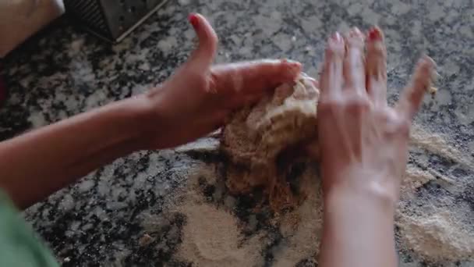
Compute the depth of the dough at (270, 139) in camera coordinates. 92 centimetres
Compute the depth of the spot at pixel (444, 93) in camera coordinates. 103 centimetres
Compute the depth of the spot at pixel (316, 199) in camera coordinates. 95 centimetres
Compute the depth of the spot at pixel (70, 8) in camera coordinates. 113 centimetres
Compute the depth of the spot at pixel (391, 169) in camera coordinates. 88 centimetres
